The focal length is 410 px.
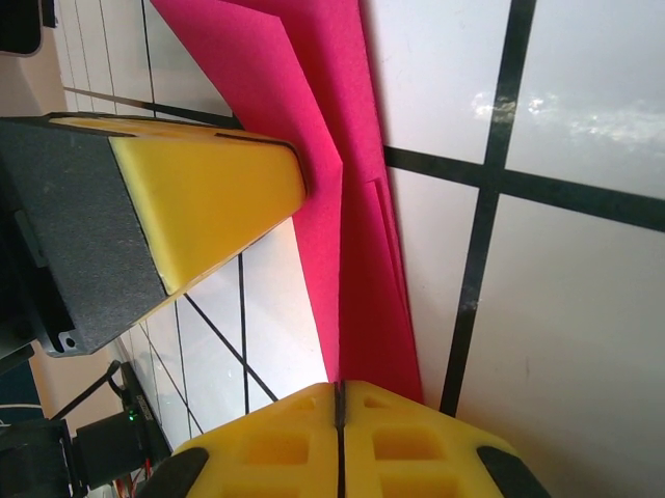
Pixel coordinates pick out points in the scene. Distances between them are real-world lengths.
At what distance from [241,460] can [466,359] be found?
0.045 m

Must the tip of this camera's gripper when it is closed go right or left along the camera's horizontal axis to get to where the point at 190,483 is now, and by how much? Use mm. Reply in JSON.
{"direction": "left", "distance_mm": 21}

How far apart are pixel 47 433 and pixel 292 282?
0.405 m

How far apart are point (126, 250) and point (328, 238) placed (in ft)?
0.151

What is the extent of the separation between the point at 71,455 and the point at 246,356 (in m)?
0.338

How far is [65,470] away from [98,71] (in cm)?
35.6

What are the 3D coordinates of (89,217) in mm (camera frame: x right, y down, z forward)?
(-53, -8, 89)

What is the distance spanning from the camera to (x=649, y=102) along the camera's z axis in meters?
0.049

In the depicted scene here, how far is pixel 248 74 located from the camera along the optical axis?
0.361ft

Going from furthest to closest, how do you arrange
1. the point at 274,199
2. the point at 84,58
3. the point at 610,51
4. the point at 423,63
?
the point at 84,58 > the point at 274,199 > the point at 423,63 > the point at 610,51

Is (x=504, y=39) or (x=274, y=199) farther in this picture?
(x=274, y=199)

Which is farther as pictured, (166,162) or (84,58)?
(84,58)

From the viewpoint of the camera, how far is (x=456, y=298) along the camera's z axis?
0.079m

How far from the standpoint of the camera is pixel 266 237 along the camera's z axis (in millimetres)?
138

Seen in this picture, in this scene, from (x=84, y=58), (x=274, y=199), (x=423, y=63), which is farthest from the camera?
(x=84, y=58)

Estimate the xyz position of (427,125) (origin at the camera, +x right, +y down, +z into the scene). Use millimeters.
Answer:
(18, -24, 76)

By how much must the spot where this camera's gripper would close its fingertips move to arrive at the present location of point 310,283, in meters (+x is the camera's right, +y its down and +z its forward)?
(-0.008, -0.026, 0.022)

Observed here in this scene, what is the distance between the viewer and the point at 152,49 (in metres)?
0.198

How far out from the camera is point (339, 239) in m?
0.097

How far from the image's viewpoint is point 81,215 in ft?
0.294

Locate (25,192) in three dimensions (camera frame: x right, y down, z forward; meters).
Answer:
(-0.070, -0.014, 0.092)

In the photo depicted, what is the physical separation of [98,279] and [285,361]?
0.071 m

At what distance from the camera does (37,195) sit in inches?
3.59

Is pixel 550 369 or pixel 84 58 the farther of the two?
pixel 84 58

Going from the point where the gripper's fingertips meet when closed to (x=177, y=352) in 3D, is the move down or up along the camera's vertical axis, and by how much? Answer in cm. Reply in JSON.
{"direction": "down", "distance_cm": 3.4}

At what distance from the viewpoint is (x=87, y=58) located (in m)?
0.339

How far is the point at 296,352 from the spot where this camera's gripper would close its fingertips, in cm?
4.6
